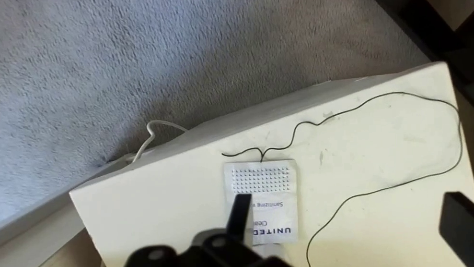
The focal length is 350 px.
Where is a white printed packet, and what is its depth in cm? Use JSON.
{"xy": [264, 179], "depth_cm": 31.5}
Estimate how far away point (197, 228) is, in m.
0.33
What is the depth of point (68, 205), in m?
0.54
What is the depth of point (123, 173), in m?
0.31
